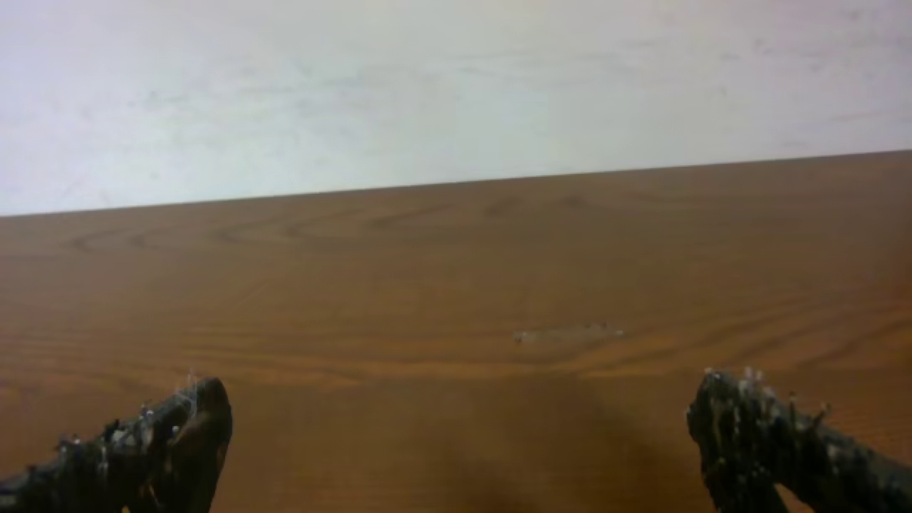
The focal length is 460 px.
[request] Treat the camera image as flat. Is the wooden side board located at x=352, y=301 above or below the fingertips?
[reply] above
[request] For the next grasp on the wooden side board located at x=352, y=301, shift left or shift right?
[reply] left
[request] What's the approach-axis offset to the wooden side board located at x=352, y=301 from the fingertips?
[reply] approximately 28.8 centimeters
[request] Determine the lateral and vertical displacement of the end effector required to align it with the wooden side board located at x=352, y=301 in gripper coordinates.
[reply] 9.1 centimeters left and 14.0 centimeters down
